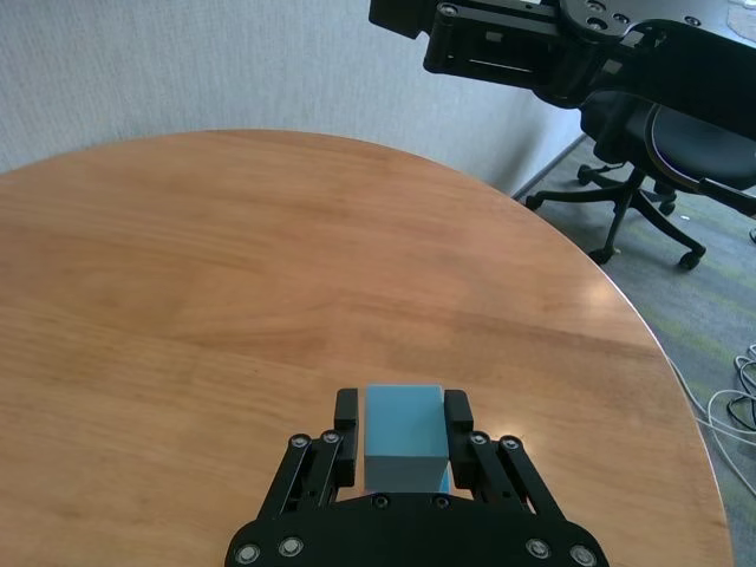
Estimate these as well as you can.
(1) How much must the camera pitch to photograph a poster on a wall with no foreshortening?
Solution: 43°
